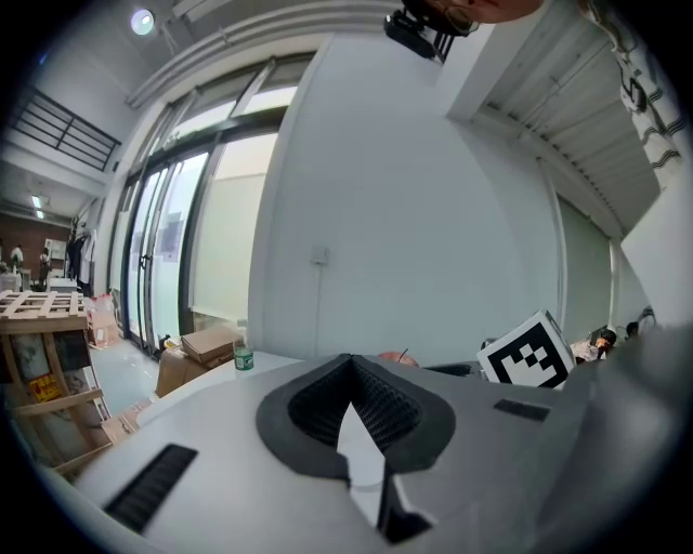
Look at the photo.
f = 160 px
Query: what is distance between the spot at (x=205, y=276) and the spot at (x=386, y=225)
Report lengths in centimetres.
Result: about 148.5 centimetres
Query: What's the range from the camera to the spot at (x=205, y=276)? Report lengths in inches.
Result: about 44.9 inches
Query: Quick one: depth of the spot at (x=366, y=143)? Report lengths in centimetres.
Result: about 80.6 centimetres
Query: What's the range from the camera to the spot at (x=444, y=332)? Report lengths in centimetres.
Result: about 75.6 centimetres
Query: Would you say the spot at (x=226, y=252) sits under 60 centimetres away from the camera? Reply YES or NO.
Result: NO
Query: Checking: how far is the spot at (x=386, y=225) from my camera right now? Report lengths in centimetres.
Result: about 78.7 centimetres
